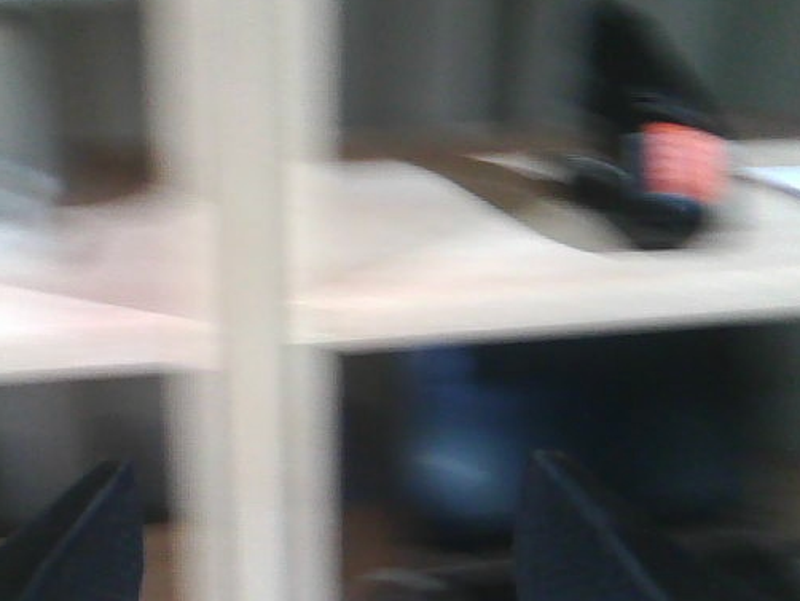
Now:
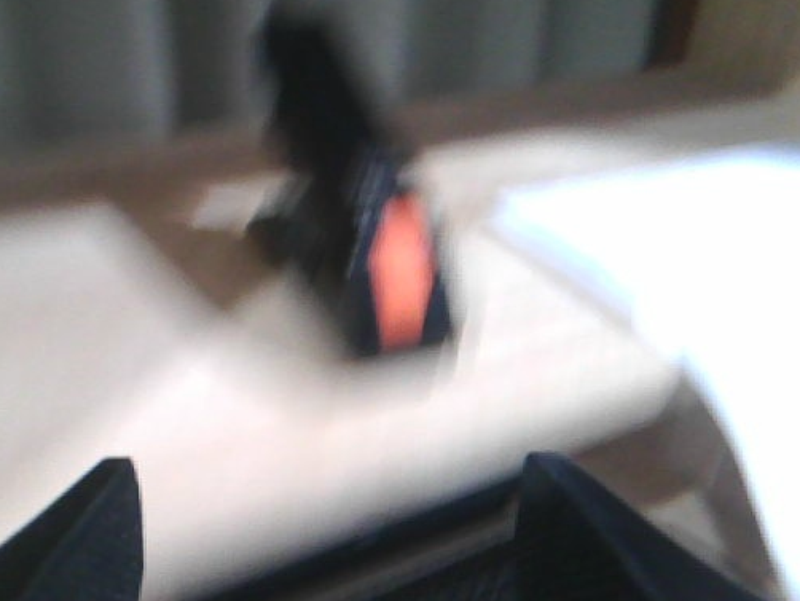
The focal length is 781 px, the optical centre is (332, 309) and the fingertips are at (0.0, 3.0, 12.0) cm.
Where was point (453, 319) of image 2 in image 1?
[730, 221]
